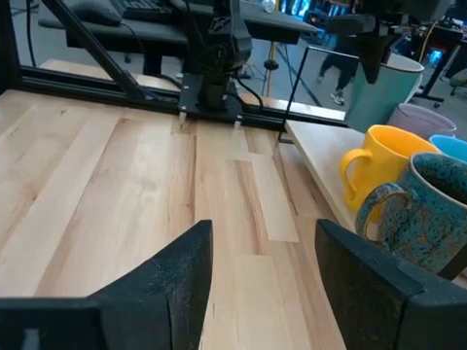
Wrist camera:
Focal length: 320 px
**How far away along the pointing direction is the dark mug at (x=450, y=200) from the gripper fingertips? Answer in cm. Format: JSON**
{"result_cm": 13.5}

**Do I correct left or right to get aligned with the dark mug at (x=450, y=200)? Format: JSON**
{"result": "right"}

